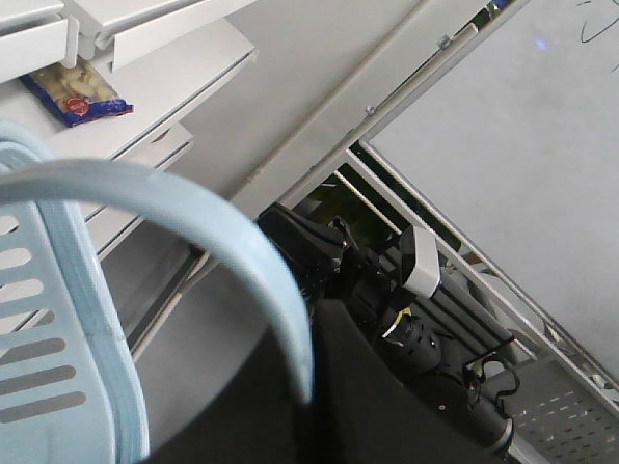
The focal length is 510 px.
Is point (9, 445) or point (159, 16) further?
point (159, 16)

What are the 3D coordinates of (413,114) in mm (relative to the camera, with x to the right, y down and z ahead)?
(209, -235, 1018)

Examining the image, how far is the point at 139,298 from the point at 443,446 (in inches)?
56.61

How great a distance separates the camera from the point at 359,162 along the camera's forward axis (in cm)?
109.4

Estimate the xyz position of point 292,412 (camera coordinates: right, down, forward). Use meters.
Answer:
(-0.003, 0.027, 0.078)

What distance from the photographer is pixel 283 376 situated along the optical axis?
8.5 centimetres

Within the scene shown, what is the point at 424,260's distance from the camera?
41.2 cm

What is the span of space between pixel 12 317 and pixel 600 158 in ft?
3.20

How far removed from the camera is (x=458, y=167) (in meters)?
1.03

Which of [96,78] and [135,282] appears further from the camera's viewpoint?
[135,282]

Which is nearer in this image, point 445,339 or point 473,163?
point 445,339

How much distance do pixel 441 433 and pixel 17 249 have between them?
0.797ft

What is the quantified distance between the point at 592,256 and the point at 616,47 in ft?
1.29

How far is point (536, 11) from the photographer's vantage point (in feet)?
2.89

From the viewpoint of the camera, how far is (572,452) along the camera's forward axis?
1248 millimetres

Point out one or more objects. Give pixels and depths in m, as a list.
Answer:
- handle [194, 220]: 0.080 m

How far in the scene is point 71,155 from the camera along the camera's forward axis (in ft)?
2.23

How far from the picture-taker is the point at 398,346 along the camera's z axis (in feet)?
1.51
